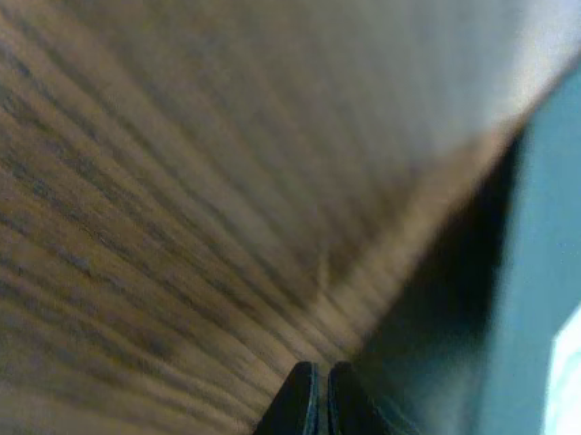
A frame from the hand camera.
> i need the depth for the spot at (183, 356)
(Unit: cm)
Maybe 9.3 cm.
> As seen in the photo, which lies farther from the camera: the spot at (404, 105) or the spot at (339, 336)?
The spot at (339, 336) is the farther one.
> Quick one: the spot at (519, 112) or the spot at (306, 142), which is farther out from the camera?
The spot at (519, 112) is further.
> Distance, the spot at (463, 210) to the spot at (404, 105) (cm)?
Roughly 5.1 cm.
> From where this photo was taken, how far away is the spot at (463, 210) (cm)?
Depth: 13.3 cm.
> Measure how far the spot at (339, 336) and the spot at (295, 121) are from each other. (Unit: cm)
Around 6.7 cm, point to point.
